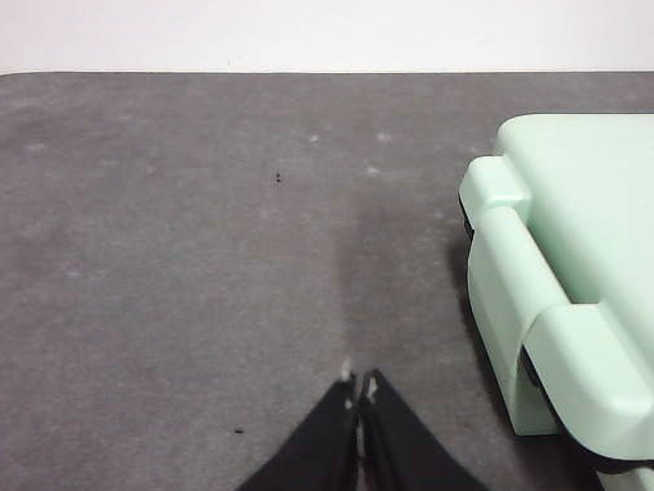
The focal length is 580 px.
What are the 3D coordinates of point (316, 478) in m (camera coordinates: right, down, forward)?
(-0.001, 0.032, 0.080)

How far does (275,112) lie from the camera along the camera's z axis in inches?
22.63

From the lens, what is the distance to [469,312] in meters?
0.318

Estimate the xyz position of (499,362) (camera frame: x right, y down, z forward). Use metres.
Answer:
(0.075, 0.051, 0.249)

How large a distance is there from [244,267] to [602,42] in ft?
1.779

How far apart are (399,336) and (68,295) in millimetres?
185

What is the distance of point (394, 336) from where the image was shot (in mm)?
302

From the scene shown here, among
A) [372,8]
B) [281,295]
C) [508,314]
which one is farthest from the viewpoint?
[372,8]

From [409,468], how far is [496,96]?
0.595m

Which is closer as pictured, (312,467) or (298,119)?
(312,467)

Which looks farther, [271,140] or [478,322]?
[271,140]

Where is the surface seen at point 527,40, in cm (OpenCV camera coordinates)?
(23.1, -23.6, 66.2)

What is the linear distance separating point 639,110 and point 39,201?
21.75 inches

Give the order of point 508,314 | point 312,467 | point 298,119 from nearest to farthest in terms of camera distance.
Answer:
point 312,467 < point 508,314 < point 298,119

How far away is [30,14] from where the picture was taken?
0.641 metres

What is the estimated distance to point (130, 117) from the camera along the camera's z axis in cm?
56.2

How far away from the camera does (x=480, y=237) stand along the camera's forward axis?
0.269m

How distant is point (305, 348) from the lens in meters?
0.296

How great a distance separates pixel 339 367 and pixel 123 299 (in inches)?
5.13

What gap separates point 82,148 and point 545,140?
37.6cm

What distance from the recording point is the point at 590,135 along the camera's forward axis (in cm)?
30.4

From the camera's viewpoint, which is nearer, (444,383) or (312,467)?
(312,467)

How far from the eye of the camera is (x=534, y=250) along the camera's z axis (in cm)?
23.9
